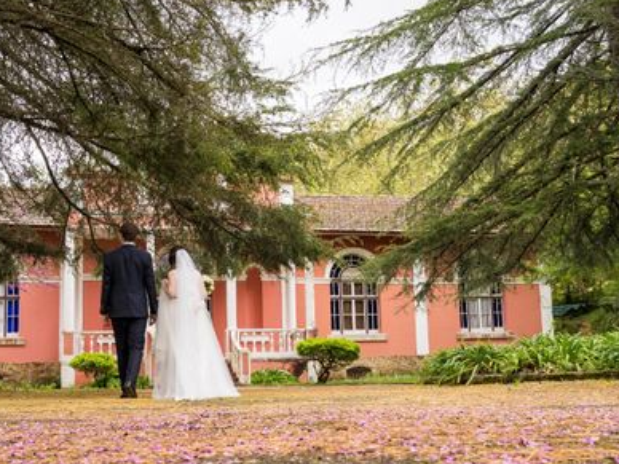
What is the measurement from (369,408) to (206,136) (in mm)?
3381

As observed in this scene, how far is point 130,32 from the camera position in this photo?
23.5ft

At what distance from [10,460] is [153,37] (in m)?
5.61

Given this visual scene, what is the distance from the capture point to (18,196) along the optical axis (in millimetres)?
10423

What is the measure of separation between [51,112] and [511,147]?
843cm

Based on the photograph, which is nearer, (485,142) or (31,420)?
(31,420)

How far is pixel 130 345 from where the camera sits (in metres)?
7.91

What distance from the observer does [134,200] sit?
9.46m

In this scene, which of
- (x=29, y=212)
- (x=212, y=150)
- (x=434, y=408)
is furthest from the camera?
(x=29, y=212)

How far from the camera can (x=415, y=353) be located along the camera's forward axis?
2081cm

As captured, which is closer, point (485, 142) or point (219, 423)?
point (219, 423)

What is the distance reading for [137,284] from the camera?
7.87 m

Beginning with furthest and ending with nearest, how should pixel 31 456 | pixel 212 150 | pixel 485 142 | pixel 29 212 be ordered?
1. pixel 485 142
2. pixel 29 212
3. pixel 212 150
4. pixel 31 456

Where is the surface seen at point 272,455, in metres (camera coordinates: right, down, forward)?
(-0.15, 0.88, 2.74)

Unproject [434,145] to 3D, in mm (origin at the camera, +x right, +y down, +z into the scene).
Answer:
(2326, -1599, 13524)

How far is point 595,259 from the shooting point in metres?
13.7

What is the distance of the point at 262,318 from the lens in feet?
67.5

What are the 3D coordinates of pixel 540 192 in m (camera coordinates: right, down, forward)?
(3.70, -0.63, 11.72)

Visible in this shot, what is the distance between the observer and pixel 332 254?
937 cm

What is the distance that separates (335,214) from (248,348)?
5.55 m

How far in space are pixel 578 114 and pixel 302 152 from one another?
680 centimetres

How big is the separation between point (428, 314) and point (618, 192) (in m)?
8.95

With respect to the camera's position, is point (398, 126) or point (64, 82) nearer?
point (64, 82)
